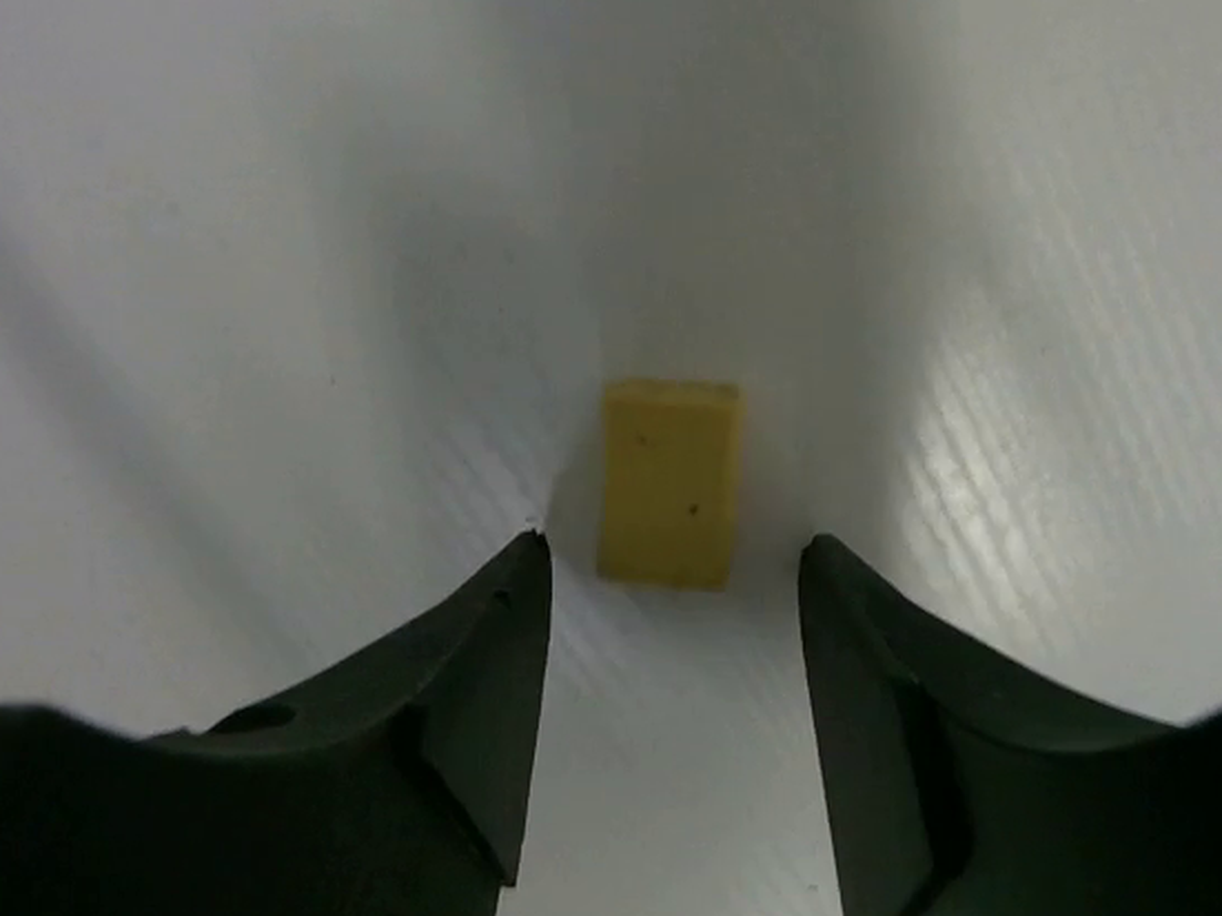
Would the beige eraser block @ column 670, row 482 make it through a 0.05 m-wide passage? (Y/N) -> Y
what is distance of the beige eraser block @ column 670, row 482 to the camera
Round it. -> 14 cm
